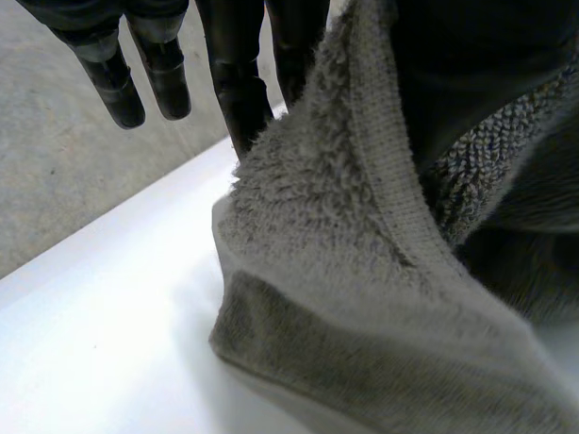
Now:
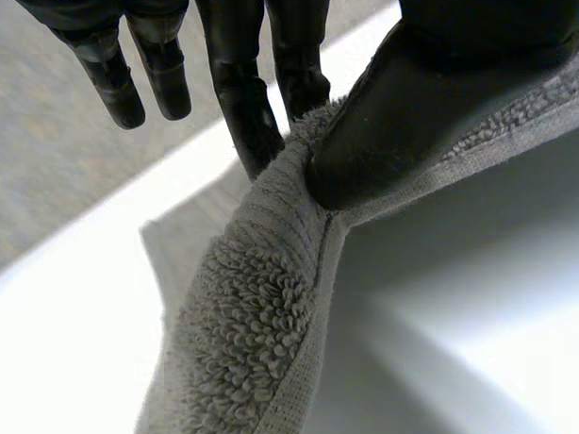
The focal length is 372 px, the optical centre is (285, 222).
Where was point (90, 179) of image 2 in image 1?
[22, 234]
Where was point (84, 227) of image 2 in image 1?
[7, 293]
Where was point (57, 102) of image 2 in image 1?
out of view
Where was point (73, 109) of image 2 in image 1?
[4, 159]
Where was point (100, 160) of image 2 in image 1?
[34, 214]
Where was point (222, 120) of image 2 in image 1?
[174, 172]
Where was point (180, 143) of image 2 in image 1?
[127, 196]
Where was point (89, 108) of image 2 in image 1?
[23, 158]
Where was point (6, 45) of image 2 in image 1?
out of view
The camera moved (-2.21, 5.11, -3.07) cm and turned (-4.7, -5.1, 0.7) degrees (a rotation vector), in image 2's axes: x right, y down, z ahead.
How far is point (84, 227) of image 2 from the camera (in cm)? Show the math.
In image 1: (7, 293)
Lens distortion: small
With the camera's turn undone = (7, 293) rotated by (4.7, 5.1, -0.7) degrees = (59, 262)
Disparity in y = 262 − 227 = 35 px
Pixels from centre = 262 − 222 = 40 px
Depth = (focal length × move down − pixels from centre × move ahead) ÷ disparity = (372 × 5.11 − 40 × (-3.07)) ÷ 35 = (1900.92 − (-122.8)) ÷ 35 = 2023.72 ÷ 35 = 57.8 cm
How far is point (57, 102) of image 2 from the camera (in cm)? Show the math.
In image 1: out of view, so can't triangulate
Estimated depth ≈ 59.5 cm
